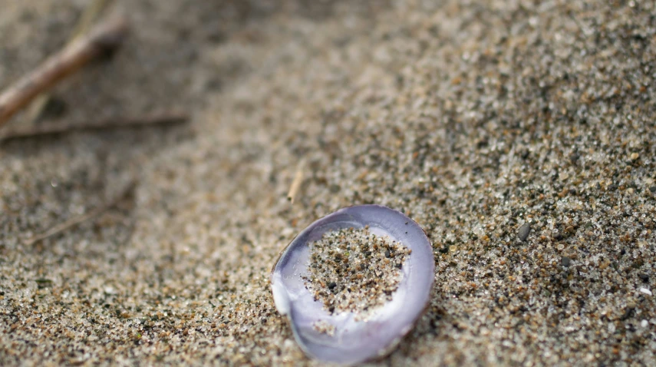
For this image, determine the depth of the thin stick at (80, 217). (in cm) Answer: It's 11.5 cm away.
Which is nearest the camera out of the spot at pixel (422, 273) and the spot at pixel (71, 227)? Answer: The closer one is the spot at pixel (422, 273).
What is the distance between the camera and the spot at pixel (203, 269) (cm)? Answer: The depth is 10.4 cm.
If I drew a straight line from the spot at pixel (203, 269) to the thin stick at (80, 217), how long would it be (cm)? Answer: Around 3.0 cm, point to point.
How far is the spot at pixel (70, 286) from me, looking through this camera (cm)? Answer: I'd say 9.9 cm.
What is the direct line distance between the spot at pixel (422, 273) and the spot at pixel (71, 227) (cm)? Answer: Around 7.0 cm.
